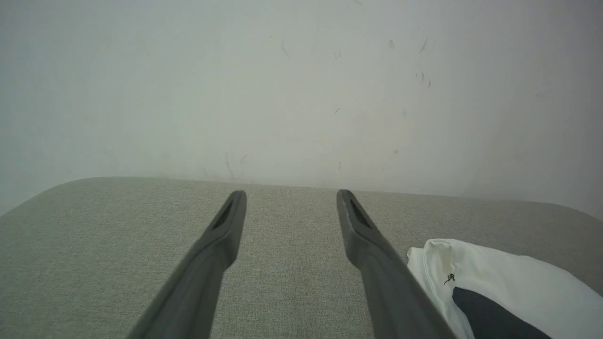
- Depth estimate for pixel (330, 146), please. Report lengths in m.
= 0.539
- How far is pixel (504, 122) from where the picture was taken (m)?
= 0.513
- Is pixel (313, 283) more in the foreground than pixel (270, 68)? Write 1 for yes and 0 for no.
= 1
